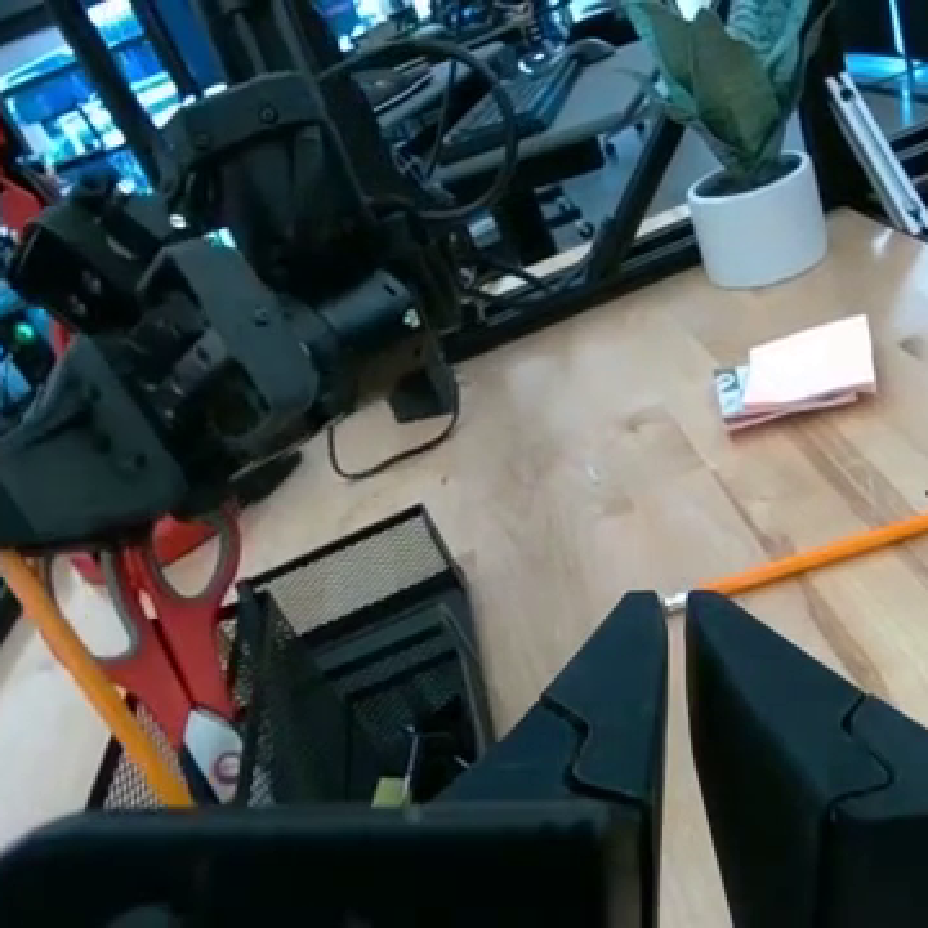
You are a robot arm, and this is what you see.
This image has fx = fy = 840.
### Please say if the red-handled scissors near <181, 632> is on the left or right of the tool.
left

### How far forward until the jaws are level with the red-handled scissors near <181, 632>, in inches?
5.9 inches

